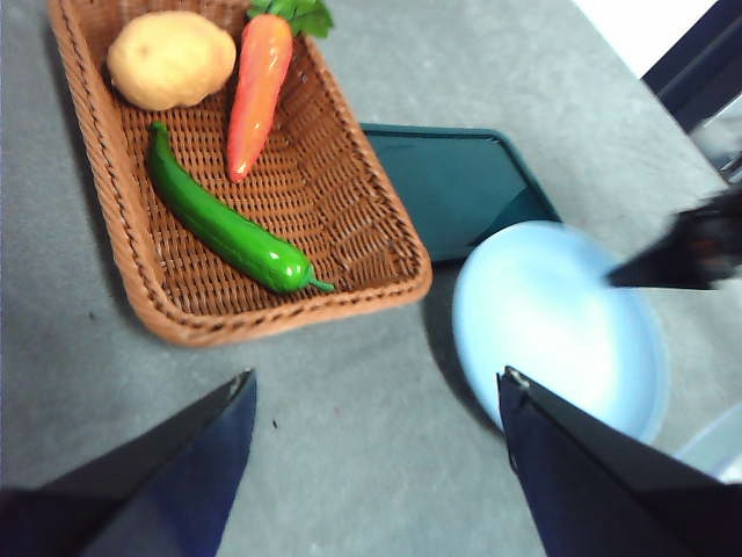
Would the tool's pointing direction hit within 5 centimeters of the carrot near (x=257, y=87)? no
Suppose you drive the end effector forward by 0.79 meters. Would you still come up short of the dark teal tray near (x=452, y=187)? no
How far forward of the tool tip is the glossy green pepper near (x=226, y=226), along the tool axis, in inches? 8.4 inches
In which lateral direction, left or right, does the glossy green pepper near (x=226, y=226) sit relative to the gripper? left
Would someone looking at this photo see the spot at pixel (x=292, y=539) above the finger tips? no
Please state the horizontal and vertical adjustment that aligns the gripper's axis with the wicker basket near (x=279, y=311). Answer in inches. left 2.1 inches and down 1.8 inches
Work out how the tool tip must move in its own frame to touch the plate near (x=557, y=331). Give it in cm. right 16.4 centimeters, down 14.5 centimeters and forward 32.6 centimeters
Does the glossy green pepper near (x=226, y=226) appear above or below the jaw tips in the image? above
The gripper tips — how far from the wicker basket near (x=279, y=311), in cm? 16.5 centimeters
